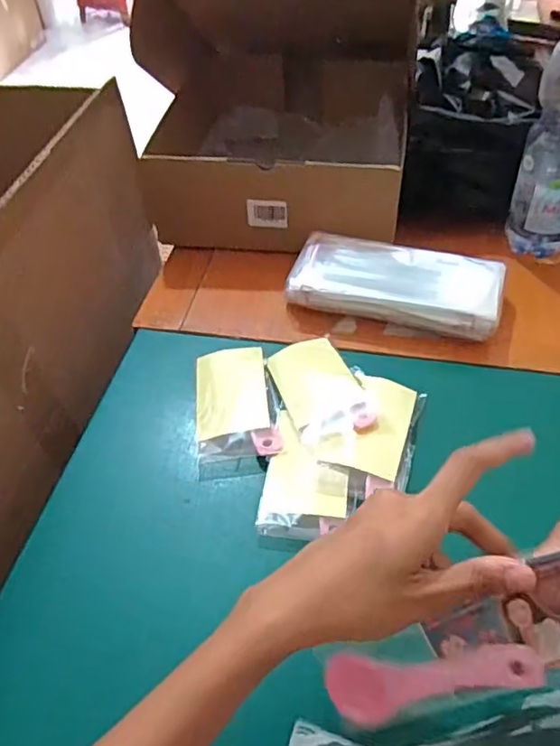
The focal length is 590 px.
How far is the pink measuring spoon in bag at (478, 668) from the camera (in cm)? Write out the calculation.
Opposite edges: (326, 691), (543, 678)
Real size ~ 11.0 cm
Size in the image = sqrt((543 - 326)**2 + (691 - 678)**2) = 217 px
Depth = focal length * real size / size in the image = 590 * 11.0 / 217 = 29.9 cm
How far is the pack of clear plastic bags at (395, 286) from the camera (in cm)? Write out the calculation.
Opposite edges: (292, 267), (501, 304)
Real size ~ 20.3 cm
Size in the image = sqrt((501 - 292)**2 + (304 - 267)**2) = 212 px
Depth = focal length * real size / size in the image = 590 * 20.3 / 212 = 56.5 cm
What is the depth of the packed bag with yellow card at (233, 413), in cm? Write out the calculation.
Opposite edges: (238, 347), (238, 476)
Real size ~ 10.7 cm
Size in the image = 476 - 347 = 129 px
Depth = focal length * real size / size in the image = 590 * 10.7 / 129 = 48.9 cm
